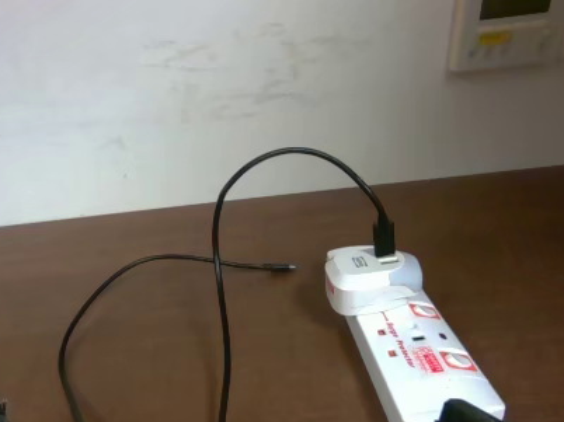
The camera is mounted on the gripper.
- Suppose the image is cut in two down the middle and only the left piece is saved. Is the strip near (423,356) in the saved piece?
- no
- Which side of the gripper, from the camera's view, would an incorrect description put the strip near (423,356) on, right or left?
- left
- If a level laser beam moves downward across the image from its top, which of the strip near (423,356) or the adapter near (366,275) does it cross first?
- the adapter
